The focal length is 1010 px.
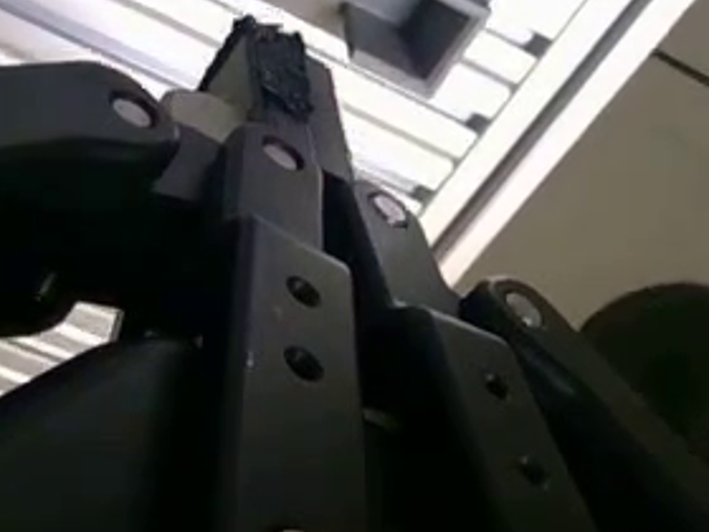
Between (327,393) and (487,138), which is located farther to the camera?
(487,138)

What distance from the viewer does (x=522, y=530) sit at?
0.079 metres

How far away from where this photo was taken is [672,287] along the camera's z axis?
5.201 ft

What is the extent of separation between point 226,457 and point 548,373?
49 mm

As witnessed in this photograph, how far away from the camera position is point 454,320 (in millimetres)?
113

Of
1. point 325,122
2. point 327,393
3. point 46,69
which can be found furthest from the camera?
point 325,122

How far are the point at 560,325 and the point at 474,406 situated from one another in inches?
1.29

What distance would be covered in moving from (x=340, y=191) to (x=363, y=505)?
5.7 cm

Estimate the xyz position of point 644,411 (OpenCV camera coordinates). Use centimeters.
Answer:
(3.0, 1.5, 11.3)

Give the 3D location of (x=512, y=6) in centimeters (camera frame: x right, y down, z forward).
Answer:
(5.9, -9.7, 37.4)

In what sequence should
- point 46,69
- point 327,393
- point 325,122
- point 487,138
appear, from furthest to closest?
point 487,138 → point 325,122 → point 46,69 → point 327,393

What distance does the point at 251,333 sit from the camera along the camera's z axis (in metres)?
0.084

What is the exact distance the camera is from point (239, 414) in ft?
0.247

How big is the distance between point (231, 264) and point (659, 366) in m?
1.650

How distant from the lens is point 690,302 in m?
1.604

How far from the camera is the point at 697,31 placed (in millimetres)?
1297

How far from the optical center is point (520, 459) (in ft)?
0.289

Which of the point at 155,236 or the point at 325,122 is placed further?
the point at 325,122

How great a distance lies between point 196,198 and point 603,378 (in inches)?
1.89

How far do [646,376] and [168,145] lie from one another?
5.408 feet

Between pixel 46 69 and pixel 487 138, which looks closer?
pixel 46 69

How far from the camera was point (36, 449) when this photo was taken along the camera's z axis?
72 mm

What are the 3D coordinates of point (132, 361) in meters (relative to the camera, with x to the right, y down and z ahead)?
(-0.019, 0.008, 0.086)
